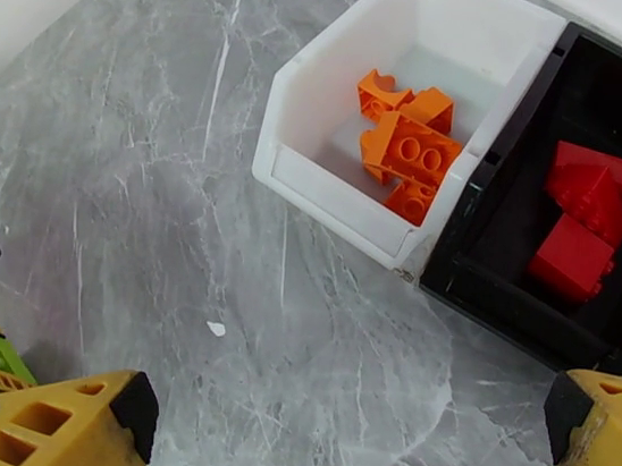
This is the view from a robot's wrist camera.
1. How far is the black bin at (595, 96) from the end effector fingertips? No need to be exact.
approximately 0.27 metres
